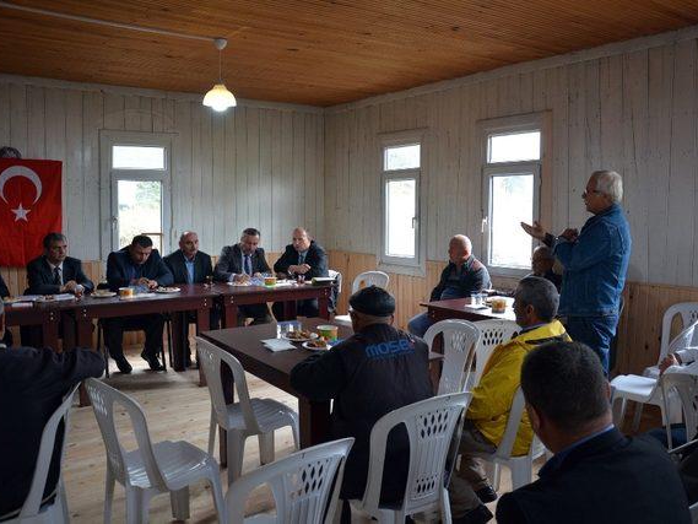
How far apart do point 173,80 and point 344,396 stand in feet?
16.0

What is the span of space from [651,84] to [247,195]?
4516 millimetres

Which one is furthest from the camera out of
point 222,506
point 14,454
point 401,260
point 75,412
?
point 401,260

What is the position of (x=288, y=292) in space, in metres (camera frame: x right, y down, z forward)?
(-0.53, 0.27, 5.60)

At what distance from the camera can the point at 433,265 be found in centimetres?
644

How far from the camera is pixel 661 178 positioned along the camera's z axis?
4.50 metres

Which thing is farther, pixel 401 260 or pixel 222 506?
pixel 401 260

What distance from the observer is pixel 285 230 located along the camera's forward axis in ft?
25.6

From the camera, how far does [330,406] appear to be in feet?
9.42

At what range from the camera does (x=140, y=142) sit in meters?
6.77

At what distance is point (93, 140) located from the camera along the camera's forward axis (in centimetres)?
654

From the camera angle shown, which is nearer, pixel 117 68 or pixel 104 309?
pixel 104 309

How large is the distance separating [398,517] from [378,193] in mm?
5162

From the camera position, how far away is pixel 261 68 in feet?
18.7

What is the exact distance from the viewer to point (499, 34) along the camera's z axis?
4520mm

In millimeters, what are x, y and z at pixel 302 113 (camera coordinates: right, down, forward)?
(-569, -1815, 7788)

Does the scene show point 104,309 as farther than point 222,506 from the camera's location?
Yes

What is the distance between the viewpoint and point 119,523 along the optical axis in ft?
9.62

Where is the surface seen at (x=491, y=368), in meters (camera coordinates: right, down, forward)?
(0.57, 0.43, 2.55)

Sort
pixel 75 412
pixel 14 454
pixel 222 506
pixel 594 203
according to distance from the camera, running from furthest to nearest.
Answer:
1. pixel 75 412
2. pixel 594 203
3. pixel 222 506
4. pixel 14 454

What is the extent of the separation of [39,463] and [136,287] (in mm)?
3273

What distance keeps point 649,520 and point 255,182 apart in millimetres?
6713

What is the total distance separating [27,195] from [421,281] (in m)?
3.97
